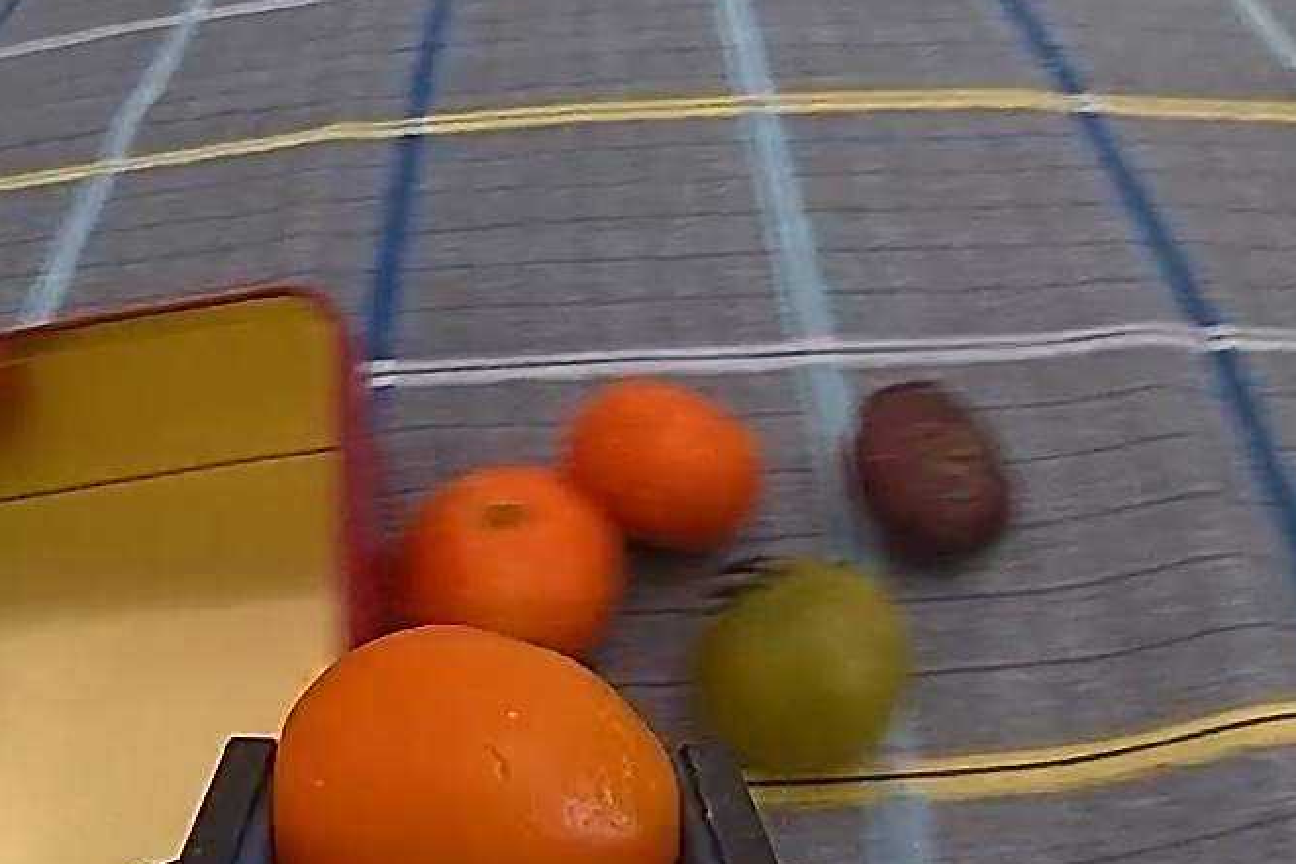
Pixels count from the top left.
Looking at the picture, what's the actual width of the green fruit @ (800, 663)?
Best guess: 36 millimetres.

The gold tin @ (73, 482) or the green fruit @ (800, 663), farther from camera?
The gold tin is farther.

